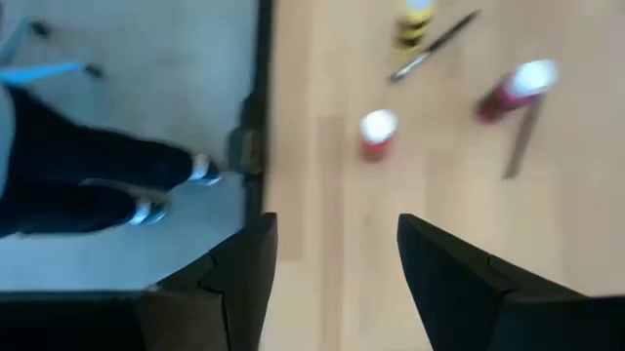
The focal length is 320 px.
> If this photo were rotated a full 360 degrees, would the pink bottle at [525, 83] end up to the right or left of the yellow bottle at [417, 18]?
right
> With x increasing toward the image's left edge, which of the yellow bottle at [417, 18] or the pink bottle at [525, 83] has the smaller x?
the pink bottle
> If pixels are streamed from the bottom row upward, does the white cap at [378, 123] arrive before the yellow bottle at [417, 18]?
yes
